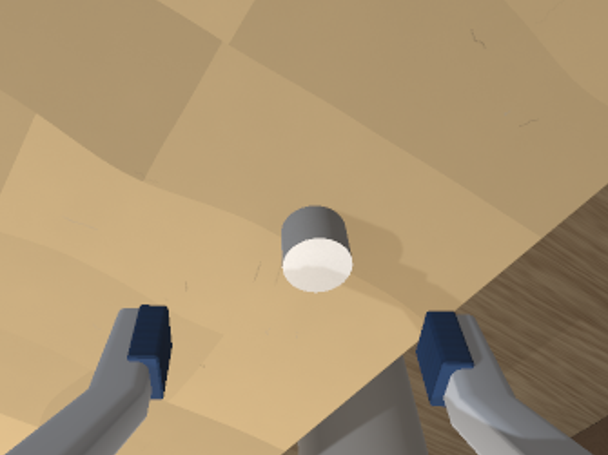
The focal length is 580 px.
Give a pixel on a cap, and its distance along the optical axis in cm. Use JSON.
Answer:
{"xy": [314, 249], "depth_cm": 17.5}

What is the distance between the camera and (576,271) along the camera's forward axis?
109.2 centimetres

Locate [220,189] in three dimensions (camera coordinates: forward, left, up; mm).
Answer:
(182, 27, 12)

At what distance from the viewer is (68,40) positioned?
0.499 feet

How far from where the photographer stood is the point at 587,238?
1050 mm

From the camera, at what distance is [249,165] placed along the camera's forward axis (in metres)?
0.18

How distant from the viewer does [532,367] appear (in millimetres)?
1240

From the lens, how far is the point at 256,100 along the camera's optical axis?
6.53 inches

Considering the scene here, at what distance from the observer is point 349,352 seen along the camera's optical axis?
0.750 ft

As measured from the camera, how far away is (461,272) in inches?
8.18

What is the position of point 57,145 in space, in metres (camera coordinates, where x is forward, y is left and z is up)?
(0.169, 0.074, 0.025)
